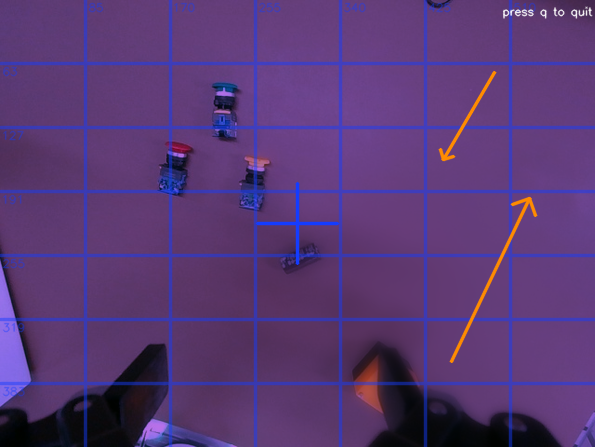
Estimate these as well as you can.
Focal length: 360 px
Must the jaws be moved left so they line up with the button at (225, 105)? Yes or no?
Yes.

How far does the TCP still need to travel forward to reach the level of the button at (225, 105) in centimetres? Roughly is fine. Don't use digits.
Thirty-nine centimetres.

